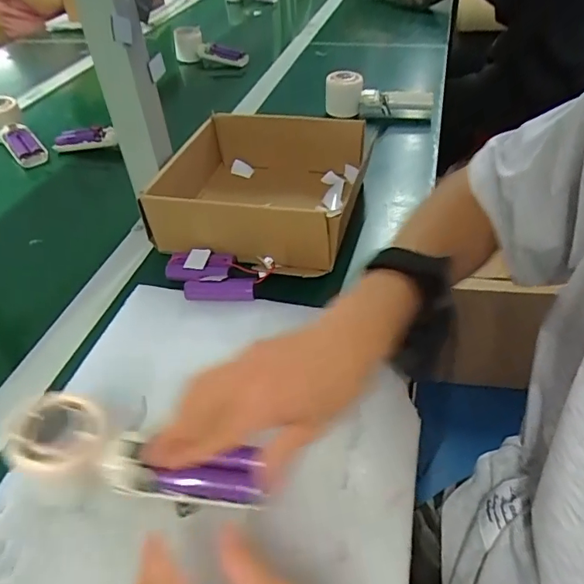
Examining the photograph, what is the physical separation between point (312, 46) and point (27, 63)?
903 mm

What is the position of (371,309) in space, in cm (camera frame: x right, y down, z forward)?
(5.3, 1.2, 32.9)

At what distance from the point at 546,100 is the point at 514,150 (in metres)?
1.124

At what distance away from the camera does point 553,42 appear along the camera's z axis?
119.1 cm

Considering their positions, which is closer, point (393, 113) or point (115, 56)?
point (115, 56)

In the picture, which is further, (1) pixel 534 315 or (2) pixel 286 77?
(2) pixel 286 77

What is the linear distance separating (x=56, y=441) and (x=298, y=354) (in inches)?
6.27

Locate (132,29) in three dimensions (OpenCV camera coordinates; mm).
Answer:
(-148, -243, 455)

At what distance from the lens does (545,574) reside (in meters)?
0.305

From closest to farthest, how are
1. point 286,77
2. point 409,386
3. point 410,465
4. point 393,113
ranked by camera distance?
point 410,465 < point 409,386 < point 393,113 < point 286,77

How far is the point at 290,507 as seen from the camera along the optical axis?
31.2cm

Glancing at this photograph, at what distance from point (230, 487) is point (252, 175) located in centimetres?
43.9

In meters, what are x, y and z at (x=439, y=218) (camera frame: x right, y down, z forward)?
(0.117, -0.059, 0.390)

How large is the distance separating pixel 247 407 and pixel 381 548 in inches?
4.69

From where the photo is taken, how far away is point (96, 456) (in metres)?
0.308

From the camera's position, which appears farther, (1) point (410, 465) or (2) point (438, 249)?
(2) point (438, 249)

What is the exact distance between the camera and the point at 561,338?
35.9 cm

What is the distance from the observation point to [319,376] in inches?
12.56

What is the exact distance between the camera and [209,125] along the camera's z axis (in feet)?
1.981

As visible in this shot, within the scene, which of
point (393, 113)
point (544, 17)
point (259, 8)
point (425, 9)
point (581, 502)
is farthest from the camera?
point (259, 8)

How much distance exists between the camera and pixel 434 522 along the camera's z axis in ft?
1.504

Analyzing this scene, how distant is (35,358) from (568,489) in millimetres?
417

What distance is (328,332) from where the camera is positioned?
31.8cm
